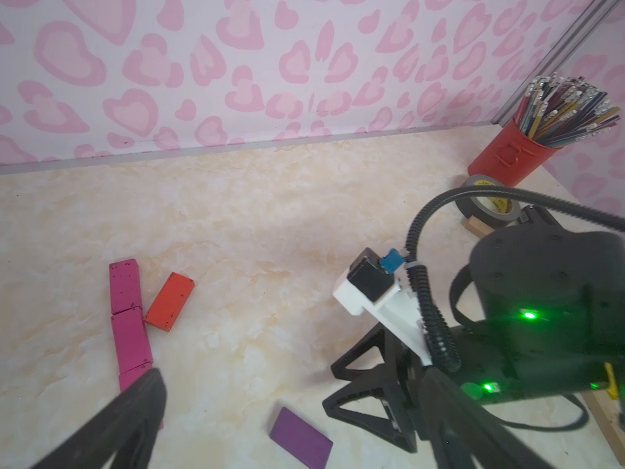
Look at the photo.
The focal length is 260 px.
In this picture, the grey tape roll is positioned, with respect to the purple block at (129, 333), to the right.
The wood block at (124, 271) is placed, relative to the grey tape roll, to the left in this shot.
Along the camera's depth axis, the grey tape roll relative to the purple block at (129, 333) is farther.
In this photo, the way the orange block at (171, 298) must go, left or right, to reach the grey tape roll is right.
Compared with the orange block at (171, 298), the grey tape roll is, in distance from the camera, farther.
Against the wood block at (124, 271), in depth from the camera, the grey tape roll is farther.
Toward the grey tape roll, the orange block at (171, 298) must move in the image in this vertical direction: up.
